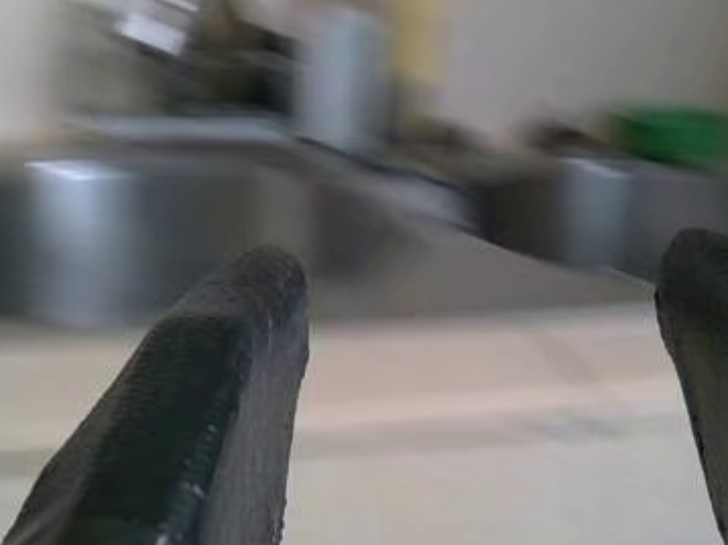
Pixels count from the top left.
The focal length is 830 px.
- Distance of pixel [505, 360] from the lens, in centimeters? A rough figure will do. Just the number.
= 34
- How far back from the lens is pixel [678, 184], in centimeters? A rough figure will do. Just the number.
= 79
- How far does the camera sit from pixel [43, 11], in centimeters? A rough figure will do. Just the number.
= 78
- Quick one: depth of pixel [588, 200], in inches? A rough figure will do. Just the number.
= 31
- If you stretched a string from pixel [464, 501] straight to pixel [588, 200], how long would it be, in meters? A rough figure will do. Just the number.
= 0.55
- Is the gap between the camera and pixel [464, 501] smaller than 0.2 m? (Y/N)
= N
